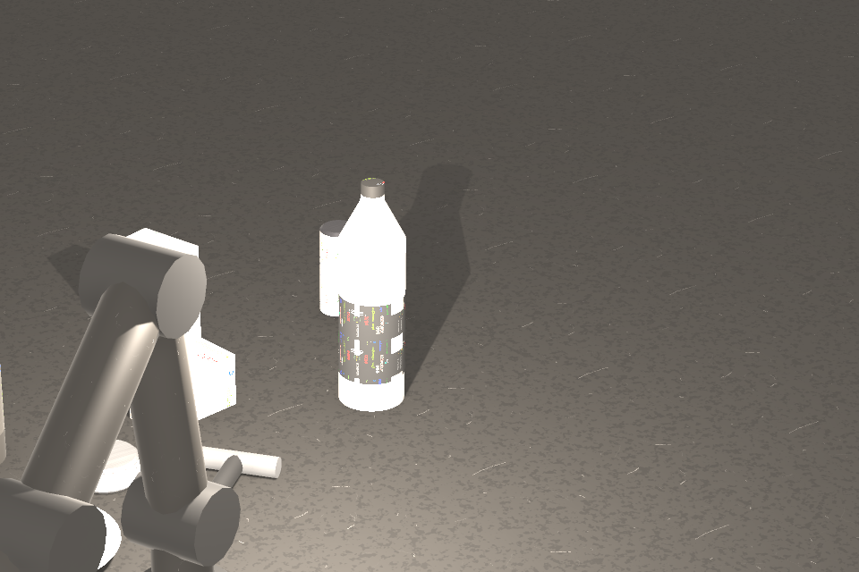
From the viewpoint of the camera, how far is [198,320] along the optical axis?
128.31 inches

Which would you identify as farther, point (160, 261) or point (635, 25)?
point (635, 25)

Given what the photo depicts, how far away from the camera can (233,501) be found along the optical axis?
2694 mm

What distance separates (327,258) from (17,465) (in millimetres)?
581

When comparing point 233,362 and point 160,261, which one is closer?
point 160,261

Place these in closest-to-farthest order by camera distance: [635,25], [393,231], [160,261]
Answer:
[160,261] → [393,231] → [635,25]

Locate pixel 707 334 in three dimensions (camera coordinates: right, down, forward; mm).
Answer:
(393, 69, 3414)

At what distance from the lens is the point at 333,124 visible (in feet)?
13.515

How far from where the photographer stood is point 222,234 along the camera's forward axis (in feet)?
12.139

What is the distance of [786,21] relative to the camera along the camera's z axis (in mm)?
4643

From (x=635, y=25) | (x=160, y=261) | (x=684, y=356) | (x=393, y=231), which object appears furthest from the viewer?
(x=635, y=25)

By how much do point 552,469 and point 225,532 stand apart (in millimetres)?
533

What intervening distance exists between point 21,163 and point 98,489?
3.592 ft

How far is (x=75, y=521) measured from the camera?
2259 millimetres

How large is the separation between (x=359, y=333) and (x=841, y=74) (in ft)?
5.110

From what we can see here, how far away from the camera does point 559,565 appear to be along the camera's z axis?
2.855 m

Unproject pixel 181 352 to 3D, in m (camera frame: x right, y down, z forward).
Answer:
(-0.263, 0.071, 2.555)

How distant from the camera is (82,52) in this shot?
174.21 inches

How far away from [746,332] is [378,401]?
57.6cm

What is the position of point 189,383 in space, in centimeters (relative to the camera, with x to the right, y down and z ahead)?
(-25.8, 10.5, 258.5)

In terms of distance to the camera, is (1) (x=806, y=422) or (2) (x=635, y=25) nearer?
(1) (x=806, y=422)

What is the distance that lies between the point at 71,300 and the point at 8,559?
4.113ft

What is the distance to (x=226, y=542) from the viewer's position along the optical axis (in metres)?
2.702
